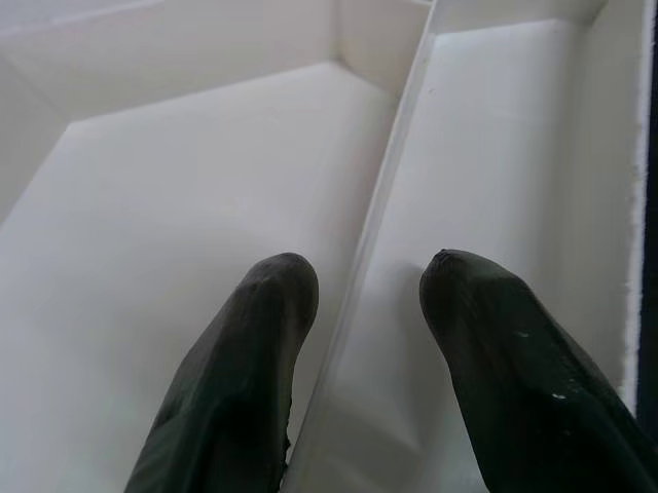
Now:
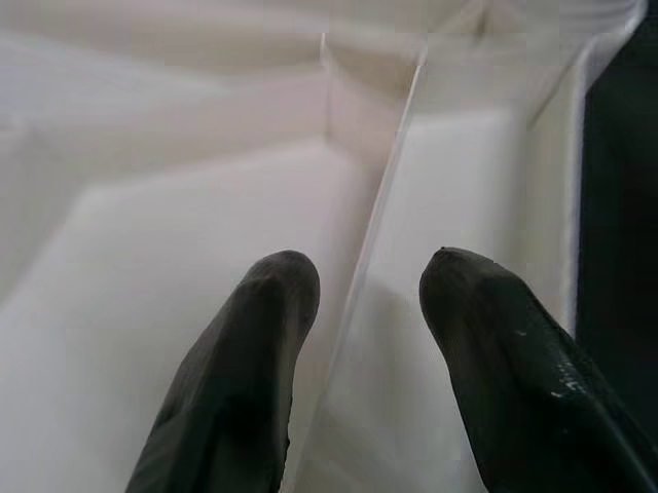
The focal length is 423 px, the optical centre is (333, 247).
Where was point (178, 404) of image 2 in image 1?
on the gripper
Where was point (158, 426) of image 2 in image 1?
on the gripper
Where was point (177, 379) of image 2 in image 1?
on the gripper
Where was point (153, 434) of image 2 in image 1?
on the gripper
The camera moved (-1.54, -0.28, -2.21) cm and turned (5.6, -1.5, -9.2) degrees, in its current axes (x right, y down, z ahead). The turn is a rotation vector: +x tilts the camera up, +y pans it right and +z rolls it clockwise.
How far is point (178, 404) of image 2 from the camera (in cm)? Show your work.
Match in image 1: it moves with the camera, so can't triangulate
Estimated depth ≈ 6.0 cm
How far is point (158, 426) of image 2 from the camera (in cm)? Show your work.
Match in image 1: it moves with the camera, so can't triangulate
Estimated depth ≈ 6.1 cm
